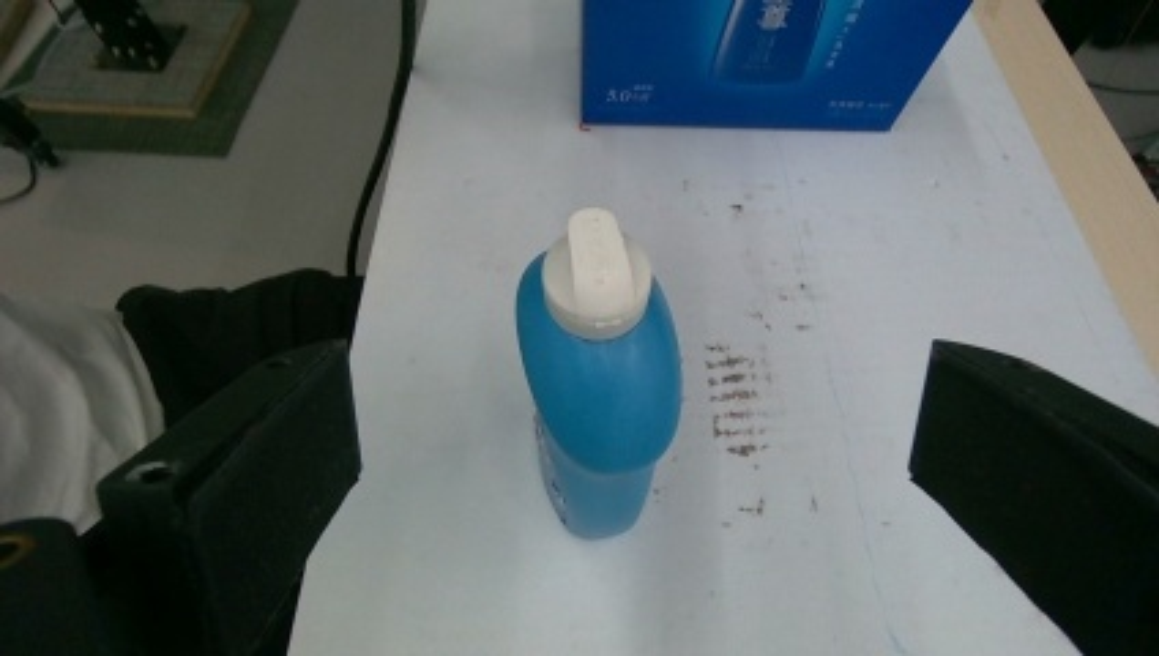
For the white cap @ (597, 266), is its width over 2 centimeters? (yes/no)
Yes.

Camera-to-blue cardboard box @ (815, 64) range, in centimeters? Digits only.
41.1

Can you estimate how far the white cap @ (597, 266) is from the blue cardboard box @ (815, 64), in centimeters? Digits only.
33.6

